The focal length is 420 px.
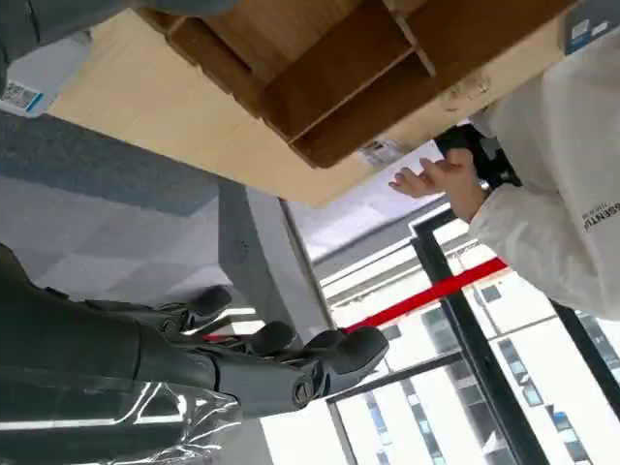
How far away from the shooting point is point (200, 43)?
0.245m

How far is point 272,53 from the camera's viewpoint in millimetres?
285

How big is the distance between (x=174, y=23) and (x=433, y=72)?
0.509 feet

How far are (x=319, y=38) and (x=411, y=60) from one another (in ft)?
0.204

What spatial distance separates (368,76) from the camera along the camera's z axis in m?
0.260

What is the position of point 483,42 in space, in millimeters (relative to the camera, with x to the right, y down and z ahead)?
(101, -112, 255)

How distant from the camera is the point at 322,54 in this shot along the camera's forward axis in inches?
11.06

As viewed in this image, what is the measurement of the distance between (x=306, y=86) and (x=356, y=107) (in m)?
0.038

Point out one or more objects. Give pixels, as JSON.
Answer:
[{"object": "card", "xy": [380, 151]}]

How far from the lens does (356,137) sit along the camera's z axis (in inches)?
11.43

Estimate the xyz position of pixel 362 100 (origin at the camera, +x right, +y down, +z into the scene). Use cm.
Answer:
(3.5, -9.1, 29.1)

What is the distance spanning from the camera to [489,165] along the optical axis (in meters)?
1.116

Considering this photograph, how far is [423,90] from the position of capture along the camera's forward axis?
0.884 feet

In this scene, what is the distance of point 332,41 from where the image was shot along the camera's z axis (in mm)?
278

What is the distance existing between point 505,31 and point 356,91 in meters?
0.088
